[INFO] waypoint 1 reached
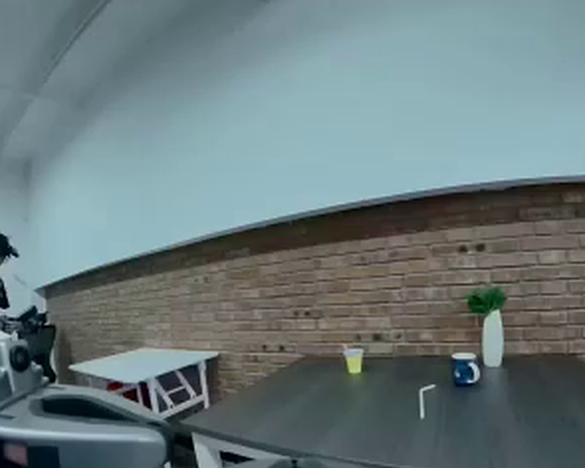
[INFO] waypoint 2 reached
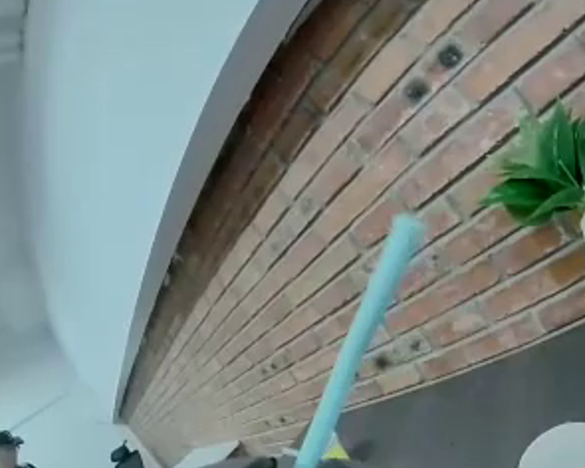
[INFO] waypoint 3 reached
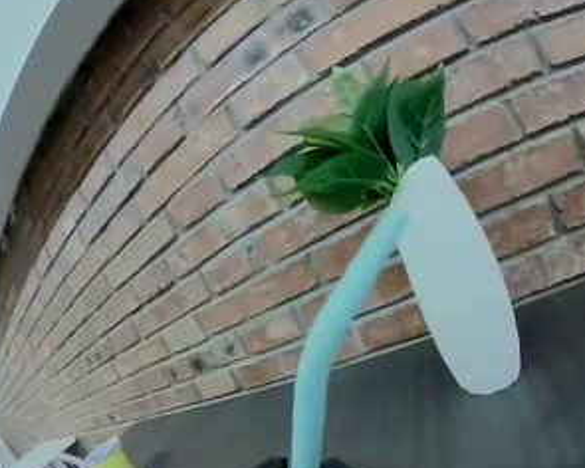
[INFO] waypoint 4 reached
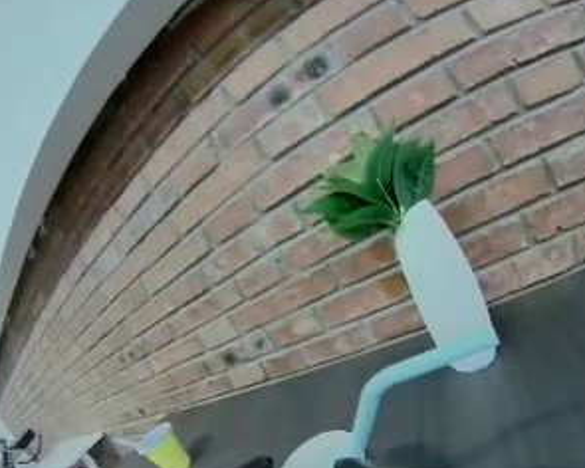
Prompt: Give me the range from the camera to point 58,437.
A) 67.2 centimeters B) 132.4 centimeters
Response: B

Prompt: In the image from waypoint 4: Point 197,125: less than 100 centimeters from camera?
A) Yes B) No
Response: A

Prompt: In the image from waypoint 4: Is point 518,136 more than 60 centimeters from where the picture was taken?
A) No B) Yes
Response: A

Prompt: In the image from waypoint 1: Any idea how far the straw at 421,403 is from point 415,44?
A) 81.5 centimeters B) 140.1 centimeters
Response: B

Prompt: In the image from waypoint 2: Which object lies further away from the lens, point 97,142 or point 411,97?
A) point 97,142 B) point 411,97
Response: A

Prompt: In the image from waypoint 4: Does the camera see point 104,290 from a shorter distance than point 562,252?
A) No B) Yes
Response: A

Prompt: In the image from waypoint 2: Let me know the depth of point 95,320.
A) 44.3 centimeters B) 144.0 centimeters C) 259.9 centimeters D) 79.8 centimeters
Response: B

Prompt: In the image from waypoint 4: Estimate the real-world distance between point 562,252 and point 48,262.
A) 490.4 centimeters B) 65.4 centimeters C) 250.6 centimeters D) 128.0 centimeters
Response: D

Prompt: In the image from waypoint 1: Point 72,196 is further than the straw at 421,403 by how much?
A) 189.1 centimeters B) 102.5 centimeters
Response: A

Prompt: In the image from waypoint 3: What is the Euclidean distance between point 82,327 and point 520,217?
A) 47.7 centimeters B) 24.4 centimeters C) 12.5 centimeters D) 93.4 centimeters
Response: D

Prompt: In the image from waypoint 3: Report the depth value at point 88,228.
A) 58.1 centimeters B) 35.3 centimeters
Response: A

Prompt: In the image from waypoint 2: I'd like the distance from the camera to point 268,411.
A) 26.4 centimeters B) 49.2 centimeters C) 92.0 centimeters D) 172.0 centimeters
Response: C

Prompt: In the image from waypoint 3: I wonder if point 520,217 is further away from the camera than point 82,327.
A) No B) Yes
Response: A

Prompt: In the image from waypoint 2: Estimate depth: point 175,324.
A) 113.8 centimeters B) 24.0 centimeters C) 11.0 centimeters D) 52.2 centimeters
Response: A

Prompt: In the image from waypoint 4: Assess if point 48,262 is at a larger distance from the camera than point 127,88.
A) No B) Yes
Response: B

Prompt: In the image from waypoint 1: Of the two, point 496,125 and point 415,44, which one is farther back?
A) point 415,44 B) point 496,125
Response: A

